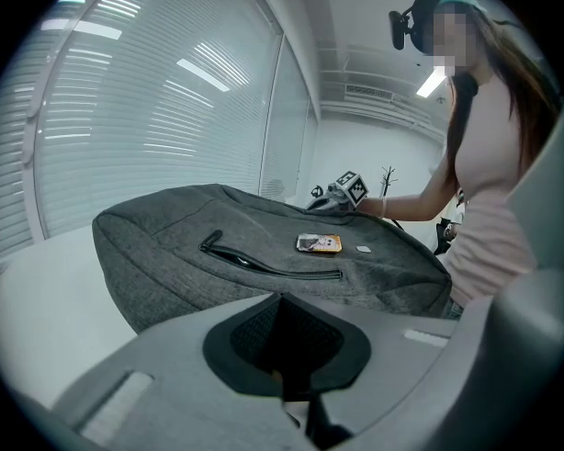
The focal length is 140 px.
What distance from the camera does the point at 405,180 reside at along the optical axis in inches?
96.71

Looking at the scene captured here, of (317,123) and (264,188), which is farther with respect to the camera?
(317,123)

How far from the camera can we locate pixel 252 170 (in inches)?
35.29

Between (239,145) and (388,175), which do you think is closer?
(239,145)

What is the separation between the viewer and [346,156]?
9.161ft

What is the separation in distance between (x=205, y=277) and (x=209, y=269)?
0.42 inches

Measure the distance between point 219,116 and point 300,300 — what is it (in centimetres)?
76.9

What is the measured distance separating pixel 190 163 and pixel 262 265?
556mm

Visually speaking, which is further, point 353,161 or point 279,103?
point 353,161

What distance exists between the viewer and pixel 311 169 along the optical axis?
303.9cm

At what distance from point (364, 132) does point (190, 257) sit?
380.6cm

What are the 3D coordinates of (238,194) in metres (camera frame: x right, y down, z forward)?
(-0.102, -0.074, 0.313)

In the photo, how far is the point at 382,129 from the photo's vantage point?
7.893 feet

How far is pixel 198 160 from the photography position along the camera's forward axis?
503 mm

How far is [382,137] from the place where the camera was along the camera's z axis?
2.453 meters

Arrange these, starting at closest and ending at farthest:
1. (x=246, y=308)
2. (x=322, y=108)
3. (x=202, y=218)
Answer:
(x=246, y=308)
(x=202, y=218)
(x=322, y=108)

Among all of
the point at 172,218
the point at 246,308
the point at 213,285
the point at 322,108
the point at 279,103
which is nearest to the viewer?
the point at 246,308

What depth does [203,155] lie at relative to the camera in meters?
0.517

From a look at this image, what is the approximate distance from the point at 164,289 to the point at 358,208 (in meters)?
0.446

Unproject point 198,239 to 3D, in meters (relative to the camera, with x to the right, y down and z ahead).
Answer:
(-0.094, 0.015, 0.143)

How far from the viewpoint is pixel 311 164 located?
9.515 feet

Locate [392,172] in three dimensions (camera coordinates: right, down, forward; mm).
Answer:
(2486, -1204, 2534)

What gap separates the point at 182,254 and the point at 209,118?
2.136 feet
